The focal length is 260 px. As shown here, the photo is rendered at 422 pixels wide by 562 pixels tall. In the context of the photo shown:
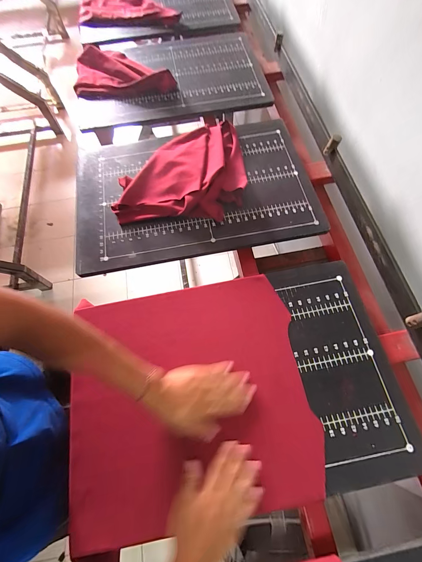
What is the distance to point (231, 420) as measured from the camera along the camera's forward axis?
45.6 centimetres

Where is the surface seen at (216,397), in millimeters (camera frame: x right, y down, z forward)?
(10, 207, 462)

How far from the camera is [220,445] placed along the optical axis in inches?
17.36

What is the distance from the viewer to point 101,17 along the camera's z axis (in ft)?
3.638

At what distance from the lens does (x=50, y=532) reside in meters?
0.436

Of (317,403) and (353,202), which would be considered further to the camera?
(353,202)

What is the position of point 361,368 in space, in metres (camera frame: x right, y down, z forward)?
(0.285, 0.167, 0.494)

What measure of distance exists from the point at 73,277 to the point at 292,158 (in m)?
1.432

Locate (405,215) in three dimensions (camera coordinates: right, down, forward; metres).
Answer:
(0.476, -0.160, 0.641)

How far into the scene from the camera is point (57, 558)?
1079 millimetres

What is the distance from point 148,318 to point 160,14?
1263 millimetres

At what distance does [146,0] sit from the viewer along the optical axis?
1093mm

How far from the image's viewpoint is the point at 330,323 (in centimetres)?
52.9

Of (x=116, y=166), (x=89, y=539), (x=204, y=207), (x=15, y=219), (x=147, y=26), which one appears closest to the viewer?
(x=89, y=539)

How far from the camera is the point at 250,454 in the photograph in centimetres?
43.8

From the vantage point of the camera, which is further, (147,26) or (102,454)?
(147,26)

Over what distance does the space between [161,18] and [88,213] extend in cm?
98.5

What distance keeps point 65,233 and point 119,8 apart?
125.0 centimetres

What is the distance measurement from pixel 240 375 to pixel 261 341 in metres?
0.078

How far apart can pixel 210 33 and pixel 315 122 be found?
72.4cm

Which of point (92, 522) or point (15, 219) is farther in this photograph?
point (15, 219)

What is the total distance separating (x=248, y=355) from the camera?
0.503 meters

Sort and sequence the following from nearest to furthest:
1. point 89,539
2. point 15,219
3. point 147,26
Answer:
1. point 89,539
2. point 147,26
3. point 15,219
